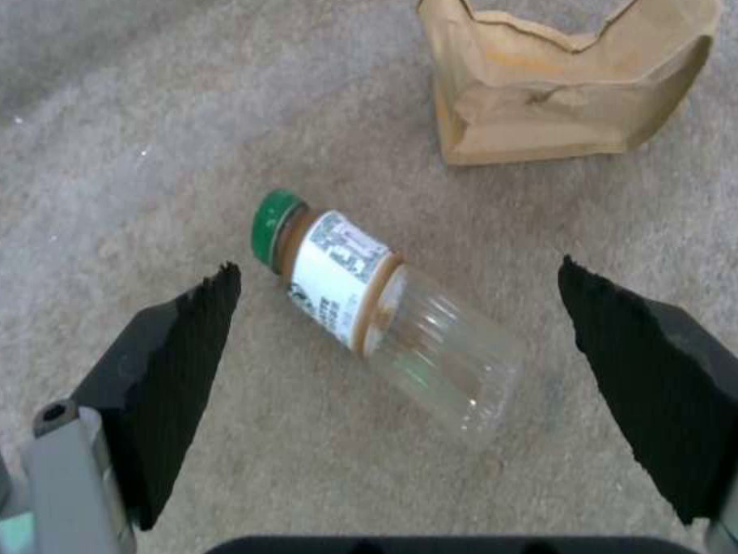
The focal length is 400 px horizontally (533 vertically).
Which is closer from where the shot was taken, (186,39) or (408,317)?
(408,317)

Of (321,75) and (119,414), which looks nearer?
(119,414)

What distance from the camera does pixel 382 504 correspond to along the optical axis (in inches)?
9.10

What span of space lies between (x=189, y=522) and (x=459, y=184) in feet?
0.798

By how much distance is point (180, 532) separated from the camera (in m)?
0.240

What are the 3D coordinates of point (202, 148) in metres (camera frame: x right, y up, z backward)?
(-0.135, 0.078, -0.322)

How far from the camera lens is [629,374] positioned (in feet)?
0.323

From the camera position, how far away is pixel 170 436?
0.280ft

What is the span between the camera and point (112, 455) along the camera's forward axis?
72 millimetres

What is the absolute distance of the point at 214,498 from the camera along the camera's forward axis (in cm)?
24.3

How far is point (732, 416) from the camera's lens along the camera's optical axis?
0.073m

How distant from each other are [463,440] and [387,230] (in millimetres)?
117

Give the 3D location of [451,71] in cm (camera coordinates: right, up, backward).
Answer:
(4.6, 8.6, -22.2)

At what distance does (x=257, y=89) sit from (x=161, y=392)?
0.949 feet

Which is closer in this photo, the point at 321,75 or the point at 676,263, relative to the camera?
the point at 676,263

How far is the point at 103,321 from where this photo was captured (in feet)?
0.944

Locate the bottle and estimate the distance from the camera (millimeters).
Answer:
(387, 313), 216 millimeters

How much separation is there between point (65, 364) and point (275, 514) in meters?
0.178
